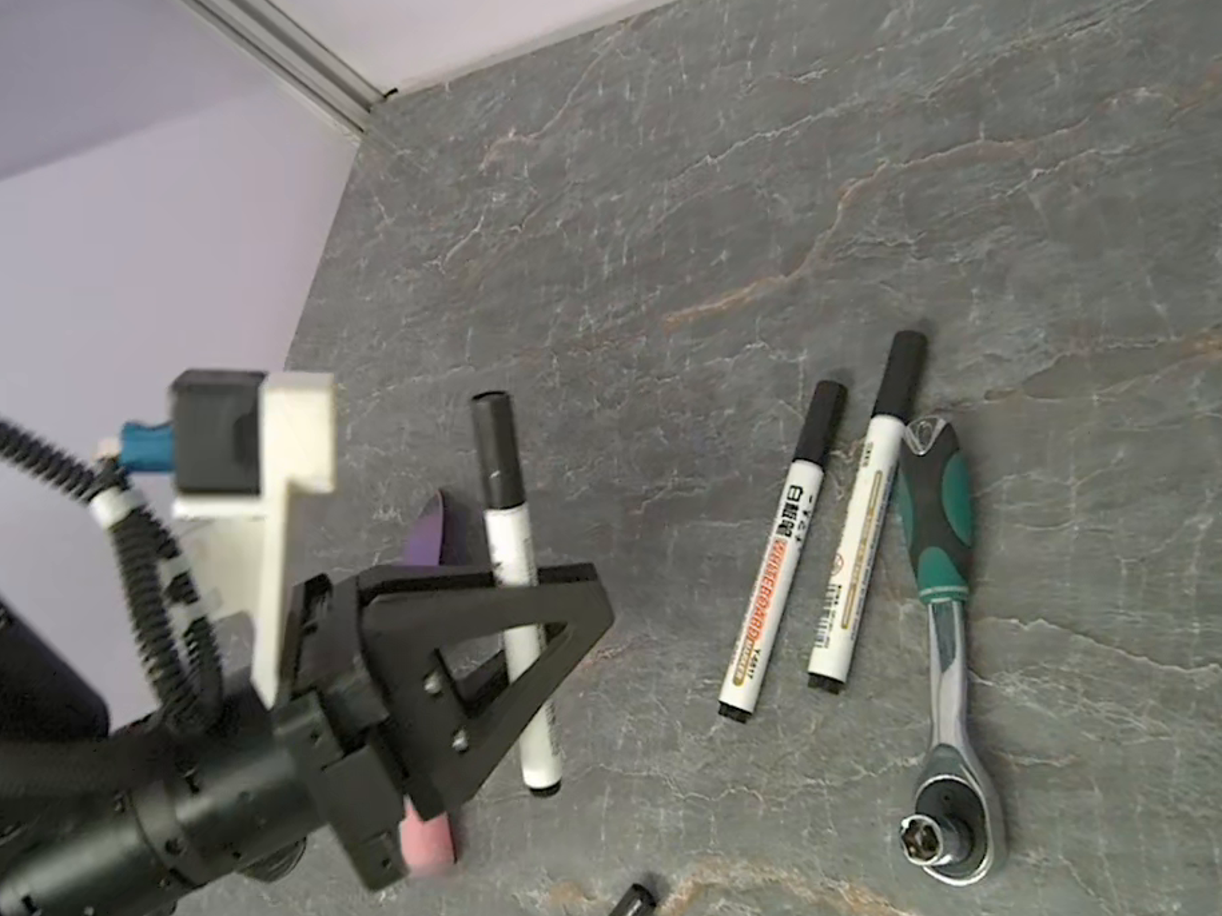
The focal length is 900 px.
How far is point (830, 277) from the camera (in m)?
0.398
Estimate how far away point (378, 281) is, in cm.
66.9
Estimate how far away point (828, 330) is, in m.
0.391
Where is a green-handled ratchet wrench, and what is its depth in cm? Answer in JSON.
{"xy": [955, 823], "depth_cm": 28.4}
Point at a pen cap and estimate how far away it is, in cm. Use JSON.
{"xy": [830, 389], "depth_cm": 37.1}
